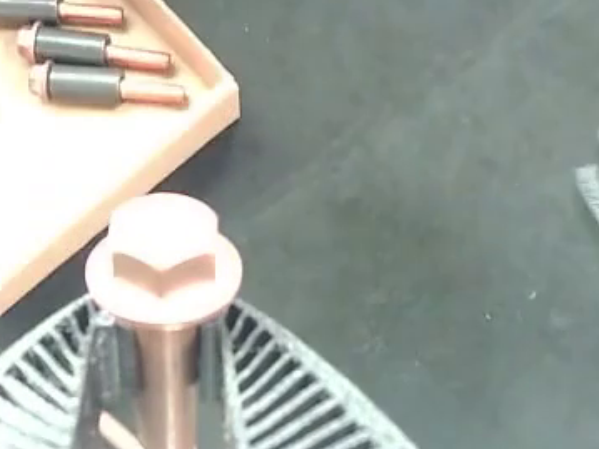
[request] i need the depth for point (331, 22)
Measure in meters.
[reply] 0.407 meters
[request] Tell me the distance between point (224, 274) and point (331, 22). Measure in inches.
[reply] 12.4 inches
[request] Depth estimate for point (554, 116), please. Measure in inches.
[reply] 15.7 inches
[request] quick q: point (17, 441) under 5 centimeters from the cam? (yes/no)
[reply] No
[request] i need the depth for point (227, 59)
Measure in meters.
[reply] 0.396 meters
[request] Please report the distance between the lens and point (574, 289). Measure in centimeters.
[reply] 37.3 centimeters
